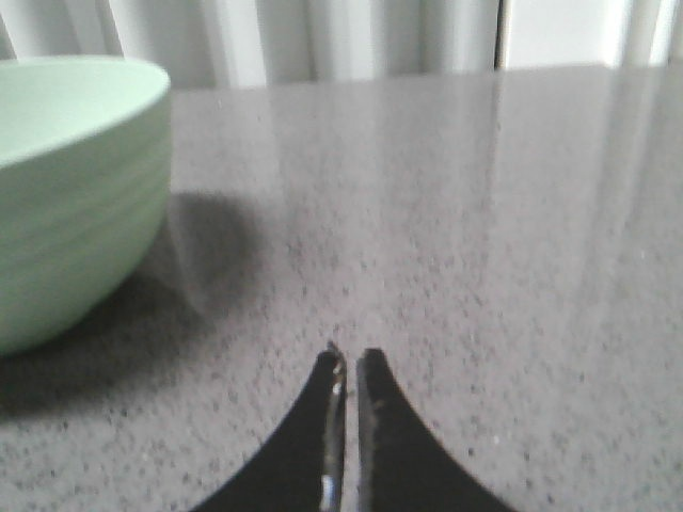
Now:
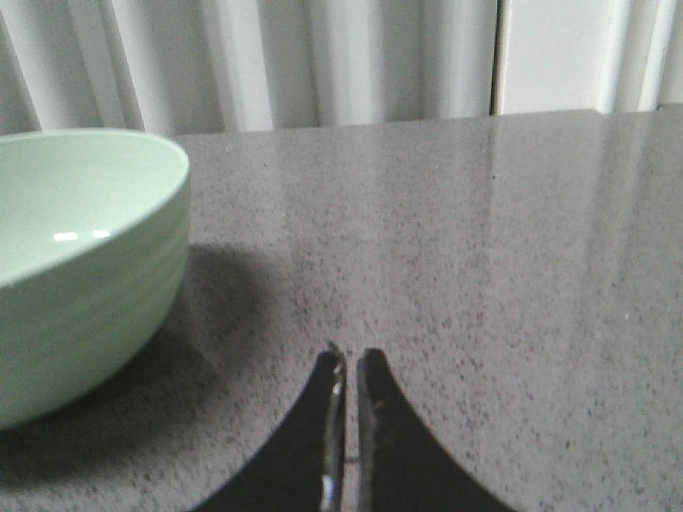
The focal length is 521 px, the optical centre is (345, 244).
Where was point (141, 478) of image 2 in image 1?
[117, 414]
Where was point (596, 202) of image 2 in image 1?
[606, 148]
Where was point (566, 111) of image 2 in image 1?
[573, 65]
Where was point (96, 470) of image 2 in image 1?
[69, 407]
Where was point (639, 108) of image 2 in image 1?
[650, 61]
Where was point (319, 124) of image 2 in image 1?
[316, 79]
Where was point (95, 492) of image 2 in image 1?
[66, 428]
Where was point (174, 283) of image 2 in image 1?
[154, 211]
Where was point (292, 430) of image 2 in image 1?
on the gripper
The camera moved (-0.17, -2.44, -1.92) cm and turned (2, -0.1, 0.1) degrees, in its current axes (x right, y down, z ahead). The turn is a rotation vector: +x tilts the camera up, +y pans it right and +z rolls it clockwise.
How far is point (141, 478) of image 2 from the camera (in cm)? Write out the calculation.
Same point in image 1: (117, 414)
Lens distortion: small
With the camera's turn undone = (117, 414) rotated by (-2, 0.1, -0.1) degrees = (116, 435)
Parallax in y = 435 - 478 = -43 px
Pixels from centre = 435 - 244 = 191 px
Depth = (focal length * move down - pixels from centre * move ahead) / parallax = (521 * (-2.44) - 191 * (-1.92)) / (-43) = (-1271.24 - (-366.72)) / (-43) = -904.52 / (-43) = 21.0 cm
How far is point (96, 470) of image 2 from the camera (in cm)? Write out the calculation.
Same point in image 1: (69, 407)
Lens distortion: small
With the camera's turn undone = (69, 407) rotated by (-2, 0.1, -0.1) degrees = (67, 428)
Parallax in y = 428 - 470 = -42 px
Pixels from centre = 428 - 244 = 184 px
Depth = (focal length * move down - pixels from centre * move ahead) / parallax = (521 * (-2.44) - 184 * (-1.92)) / (-42) = (-1271.24 - (-353.28)) / (-42) = -917.96 / (-42) = 21.9 cm
